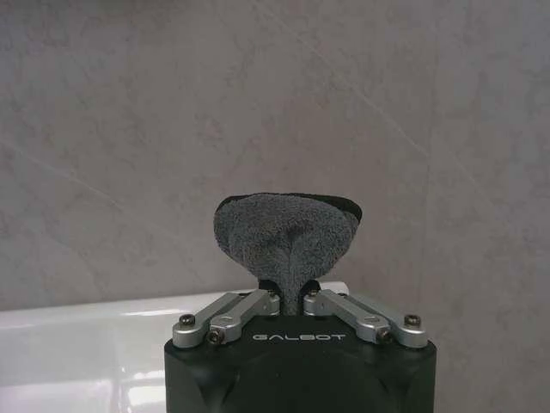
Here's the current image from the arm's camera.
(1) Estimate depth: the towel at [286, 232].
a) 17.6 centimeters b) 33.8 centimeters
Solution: a) 17.6 centimeters
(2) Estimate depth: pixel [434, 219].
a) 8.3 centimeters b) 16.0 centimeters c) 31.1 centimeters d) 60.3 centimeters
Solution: c) 31.1 centimeters
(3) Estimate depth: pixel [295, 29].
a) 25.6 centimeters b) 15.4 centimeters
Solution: a) 25.6 centimeters
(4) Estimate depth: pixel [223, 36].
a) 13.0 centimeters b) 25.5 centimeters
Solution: b) 25.5 centimeters
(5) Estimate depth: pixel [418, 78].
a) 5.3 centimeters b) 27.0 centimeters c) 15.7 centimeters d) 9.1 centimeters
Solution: b) 27.0 centimeters
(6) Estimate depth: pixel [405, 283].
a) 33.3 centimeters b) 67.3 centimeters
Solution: a) 33.3 centimeters
